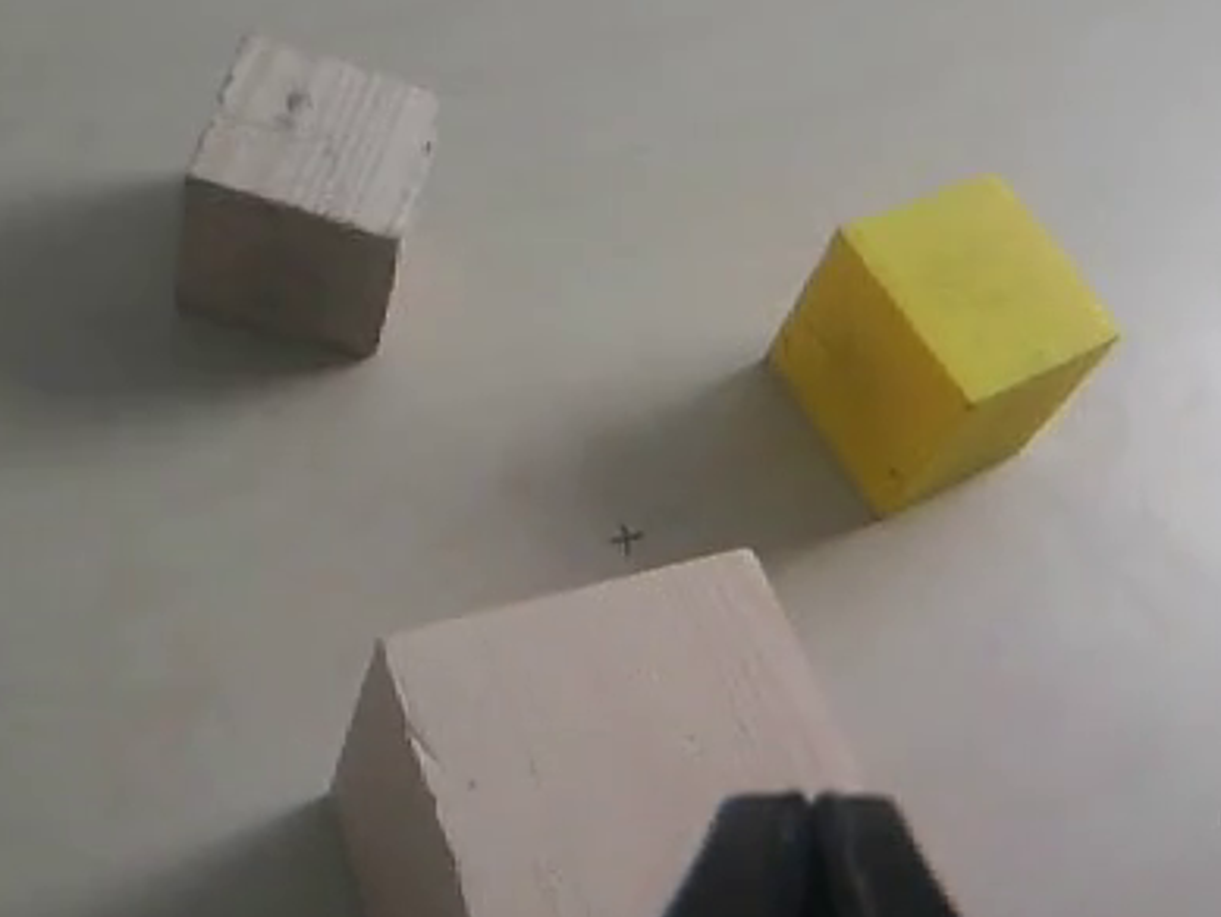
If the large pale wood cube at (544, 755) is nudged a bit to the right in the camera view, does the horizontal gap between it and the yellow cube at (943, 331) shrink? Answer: yes
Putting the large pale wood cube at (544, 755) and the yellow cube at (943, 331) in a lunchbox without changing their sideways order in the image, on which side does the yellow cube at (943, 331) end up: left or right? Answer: right
